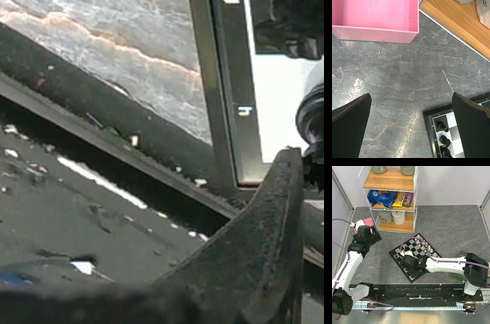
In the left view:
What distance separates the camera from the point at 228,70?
169 mm

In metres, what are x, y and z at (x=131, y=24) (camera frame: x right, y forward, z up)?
(-0.008, 0.188, 0.039)

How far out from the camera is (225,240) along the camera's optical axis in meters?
0.096

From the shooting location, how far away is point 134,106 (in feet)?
0.685

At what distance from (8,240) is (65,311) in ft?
0.712

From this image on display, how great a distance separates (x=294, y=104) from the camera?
0.168 m

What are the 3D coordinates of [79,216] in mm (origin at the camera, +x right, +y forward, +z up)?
(-26, 235, -17)

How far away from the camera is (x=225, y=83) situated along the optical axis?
6.77 inches

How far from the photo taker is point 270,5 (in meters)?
0.143

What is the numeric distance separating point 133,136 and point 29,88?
0.115 feet

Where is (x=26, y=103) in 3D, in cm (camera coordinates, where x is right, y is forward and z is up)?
(-4.1, 22.3, 1.9)

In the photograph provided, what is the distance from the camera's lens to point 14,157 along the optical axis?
0.750 ft

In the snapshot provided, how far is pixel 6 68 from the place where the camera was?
0.711 ft

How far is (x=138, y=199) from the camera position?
0.735 feet

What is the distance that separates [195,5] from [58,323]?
13.3 cm
